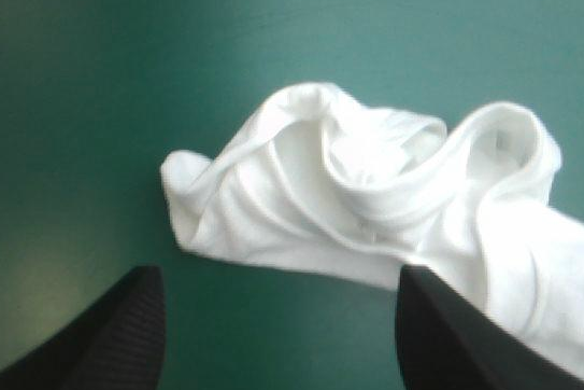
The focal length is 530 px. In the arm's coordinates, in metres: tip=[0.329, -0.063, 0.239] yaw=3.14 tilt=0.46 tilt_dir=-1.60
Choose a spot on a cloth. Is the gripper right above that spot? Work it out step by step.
Cloth: pixel (328, 184)
Spot straight below the gripper: (280, 252)
Error right in the image ≈ 0.025 m
Error up in the image ≈ 0.034 m
Image right, in the arm's axes = (cos(yaw), sin(yaw)) = (cos(3.14), sin(3.14)) = (-1.000, 0.002)
Image up, in the arm's axes = (-sin(yaw), cos(yaw)) = (-0.002, -1.000)
Move = error right * image right + error up * image up = 0.025 * (-1.000, 0.002) + 0.034 * (-0.002, -1.000) = (-0.025, -0.034) m
Goal = tip + move = (0.329, -0.063) + (-0.025, -0.034) = (0.304, -0.097) m
Distance to move = sqrt((-0.025)^2 + (-0.034)^2) = 0.042 m
Lined up (within 0.02 m)? 0.042 >= 0.02, so no
